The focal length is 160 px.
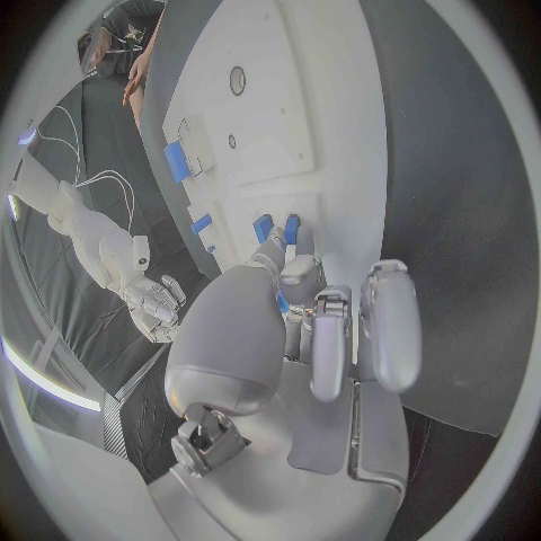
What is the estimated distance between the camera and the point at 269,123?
0.100 m

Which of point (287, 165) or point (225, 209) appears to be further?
point (225, 209)

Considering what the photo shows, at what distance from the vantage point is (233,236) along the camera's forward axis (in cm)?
25.7

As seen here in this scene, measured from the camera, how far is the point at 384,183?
7.8 cm

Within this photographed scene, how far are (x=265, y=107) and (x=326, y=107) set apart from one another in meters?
0.048

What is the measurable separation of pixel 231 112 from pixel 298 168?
0.085 m

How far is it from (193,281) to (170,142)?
4.167 ft

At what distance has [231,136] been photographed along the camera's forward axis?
133 mm

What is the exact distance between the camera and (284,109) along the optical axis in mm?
87

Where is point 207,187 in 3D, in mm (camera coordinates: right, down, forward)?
(-110, -113, 229)

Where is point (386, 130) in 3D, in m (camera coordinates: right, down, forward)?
(0.066, -0.066, 0.061)

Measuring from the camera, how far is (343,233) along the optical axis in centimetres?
12.0

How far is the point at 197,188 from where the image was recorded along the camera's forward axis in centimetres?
25.8

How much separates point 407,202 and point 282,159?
0.097 meters

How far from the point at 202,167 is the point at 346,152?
17.8 cm

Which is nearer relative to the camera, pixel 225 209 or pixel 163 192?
pixel 225 209

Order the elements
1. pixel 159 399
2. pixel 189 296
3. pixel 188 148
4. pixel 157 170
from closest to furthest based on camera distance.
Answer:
1. pixel 188 148
2. pixel 157 170
3. pixel 159 399
4. pixel 189 296

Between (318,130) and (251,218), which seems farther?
(251,218)

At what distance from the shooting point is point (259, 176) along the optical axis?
0.138 meters

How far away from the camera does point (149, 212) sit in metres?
0.811

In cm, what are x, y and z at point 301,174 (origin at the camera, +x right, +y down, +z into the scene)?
(2.3, -6.4, 11.5)

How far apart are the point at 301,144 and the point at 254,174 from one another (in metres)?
0.060

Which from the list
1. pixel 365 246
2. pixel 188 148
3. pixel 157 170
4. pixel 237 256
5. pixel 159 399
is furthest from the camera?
pixel 159 399
